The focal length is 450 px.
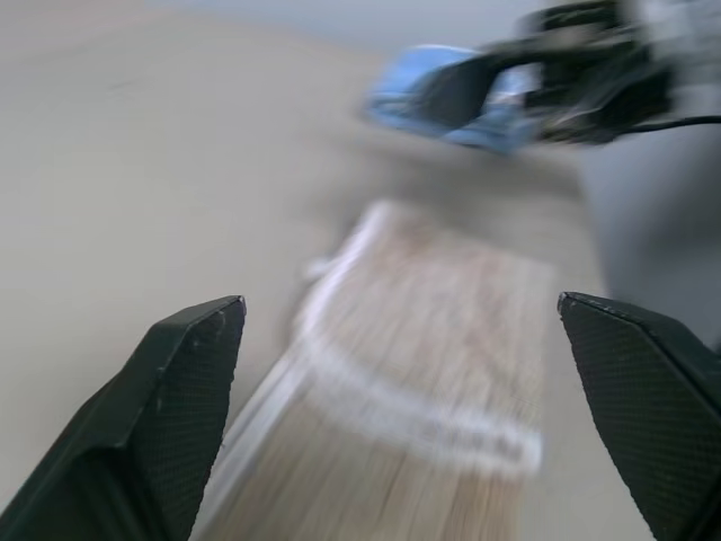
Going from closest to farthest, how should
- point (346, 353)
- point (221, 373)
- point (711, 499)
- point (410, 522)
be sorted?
point (711, 499)
point (221, 373)
point (410, 522)
point (346, 353)

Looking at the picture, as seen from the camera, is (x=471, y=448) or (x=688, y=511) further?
(x=471, y=448)

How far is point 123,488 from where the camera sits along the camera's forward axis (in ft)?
0.186

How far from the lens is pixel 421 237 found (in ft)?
0.977

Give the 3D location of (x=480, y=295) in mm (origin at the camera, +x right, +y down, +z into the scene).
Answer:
(71, 14, 262)

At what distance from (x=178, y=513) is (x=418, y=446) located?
0.442 feet

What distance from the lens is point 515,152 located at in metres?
0.430

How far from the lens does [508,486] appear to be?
0.177 m

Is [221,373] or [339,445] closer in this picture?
[221,373]

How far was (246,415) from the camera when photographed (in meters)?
0.185

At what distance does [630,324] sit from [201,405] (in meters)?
0.075

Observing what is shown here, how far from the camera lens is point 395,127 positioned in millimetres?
437

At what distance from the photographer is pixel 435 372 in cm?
21.4

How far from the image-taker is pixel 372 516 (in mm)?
161

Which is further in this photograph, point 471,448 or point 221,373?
point 471,448

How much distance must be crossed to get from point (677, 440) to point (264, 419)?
0.153 m

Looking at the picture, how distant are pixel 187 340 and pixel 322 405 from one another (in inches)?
5.10

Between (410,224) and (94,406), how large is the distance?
26.2cm

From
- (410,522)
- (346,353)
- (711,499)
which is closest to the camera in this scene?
(711,499)

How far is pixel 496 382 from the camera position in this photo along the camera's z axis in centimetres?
21.5

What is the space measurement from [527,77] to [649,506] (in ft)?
0.628

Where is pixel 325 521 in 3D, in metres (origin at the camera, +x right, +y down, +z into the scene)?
(-0.013, 0.089, 0.157)

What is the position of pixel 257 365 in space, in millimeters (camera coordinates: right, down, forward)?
(-47, 43, 205)
